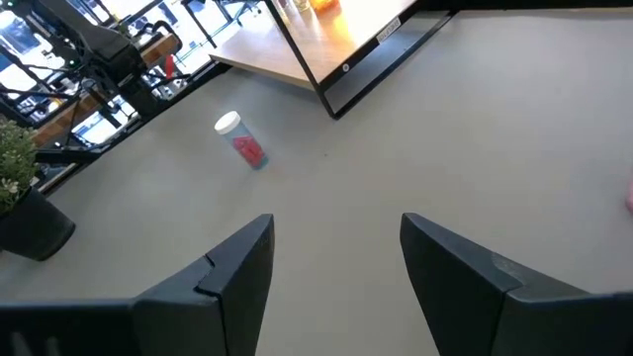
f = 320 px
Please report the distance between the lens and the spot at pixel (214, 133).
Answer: 16.6 in.
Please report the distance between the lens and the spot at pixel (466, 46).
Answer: 11.5 in.
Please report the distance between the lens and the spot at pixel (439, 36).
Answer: 12.9 in.
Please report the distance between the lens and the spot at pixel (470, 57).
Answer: 11.0 in.
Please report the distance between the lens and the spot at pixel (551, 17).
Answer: 10.3 in.
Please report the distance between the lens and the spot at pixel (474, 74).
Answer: 10.4 in.
